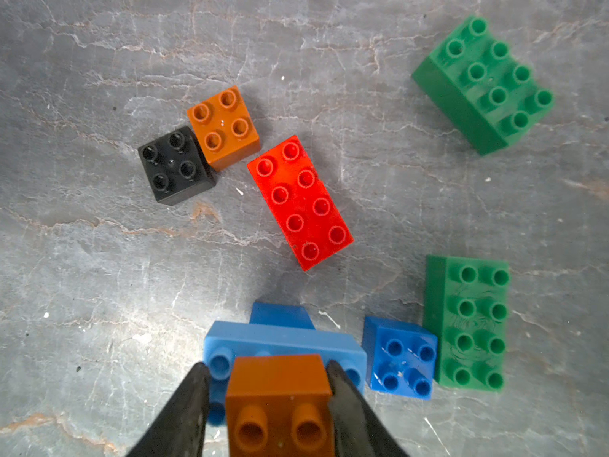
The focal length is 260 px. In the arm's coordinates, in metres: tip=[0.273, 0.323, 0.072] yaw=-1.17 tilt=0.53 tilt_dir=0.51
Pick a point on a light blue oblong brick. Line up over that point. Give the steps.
Light blue oblong brick: pixel (280, 340)
Going straight down, the gripper lands at: (268, 373)
Gap right in the picture ≈ 0.004 m
Gap up in the picture ≈ 0.008 m
Picture right, in the arm's axes = (cos(yaw), sin(yaw)) = (cos(-1.17), sin(-1.17)) = (0.390, -0.921)
Picture up, in the arm's axes = (-sin(yaw), cos(yaw)) = (0.921, 0.390)
Move = gap right × picture right + gap up × picture up = 0.004 × (0.390, -0.921) + 0.008 × (0.921, 0.390) = (0.009, -0.001) m
Target = tip + move = (0.273, 0.323) + (0.009, -0.001) = (0.282, 0.322) m
Distance to move = √(0.009² + (-0.001)²) = 0.009 m
Lined up already (within 0.02 m)? 0.009 < 0.02, so yes
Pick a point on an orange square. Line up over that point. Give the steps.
Orange square: pixel (223, 126)
Going straight down, the gripper lands at: (268, 373)
Gap right in the picture ≈ -0.028 m
Gap up in the picture ≈ 0.105 m
Picture right, in the arm's axes = (cos(yaw), sin(yaw)) = (cos(-1.17), sin(-1.17)) = (0.390, -0.921)
Picture up, in the arm's axes = (-sin(yaw), cos(yaw)) = (0.921, 0.390)
Move = gap right × picture right + gap up × picture up = -0.028 × (0.390, -0.921) + 0.105 × (0.921, 0.390) = (0.086, 0.067) m
Target = tip + move = (0.273, 0.323) + (0.086, 0.067) = (0.359, 0.390) m
Distance to move = √(0.086² + 0.067²) = 0.109 m
Lined up already (within 0.02 m)? 0.109 ≥ 0.02, so no
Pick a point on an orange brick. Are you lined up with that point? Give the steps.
Orange brick: pixel (278, 379)
Going straight down, the gripper lands at: (268, 373)
Gap right in the picture ≈ 0.004 m
Gap up in the picture ≈ 0.004 m
Picture right, in the arm's axes = (cos(yaw), sin(yaw)) = (cos(-1.17), sin(-1.17)) = (0.390, -0.921)
Picture up, in the arm's axes = (-sin(yaw), cos(yaw)) = (0.921, 0.390)
Move = gap right × picture right + gap up × picture up = 0.004 × (0.390, -0.921) + 0.004 × (0.921, 0.390) = (0.005, -0.002) m
Target = tip + move = (0.273, 0.323) + (0.005, -0.002) = (0.278, 0.321) m
Distance to move = √(0.005² + (-0.002)²) = 0.005 m
Lined up (within 0.02 m)? 0.005 < 0.02, so yes
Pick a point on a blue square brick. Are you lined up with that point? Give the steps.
Blue square brick: pixel (400, 358)
Going straight down, the gripper lands at: (268, 373)
Gap right in the picture ≈ 0.067 m
Gap up in the picture ≈ -0.010 m (measured in the arm's xy plane; from this camera angle, the point appears above the landing spot)
Picture right, in the arm's axes = (cos(yaw), sin(yaw)) = (cos(-1.17), sin(-1.17)) = (0.390, -0.921)
Picture up, in the arm's axes = (-sin(yaw), cos(yaw)) = (0.921, 0.390)
Move = gap right × picture right + gap up × picture up = 0.067 × (0.390, -0.921) + (-0.010) × (0.921, 0.390) = (0.017, -0.066) m
Target = tip + move = (0.273, 0.323) + (0.017, -0.066) = (0.290, 0.257) m
Distance to move = √(0.017² + (-0.066)²) = 0.068 m
Lined up (within 0.02 m)? 0.068 ≥ 0.02, so no
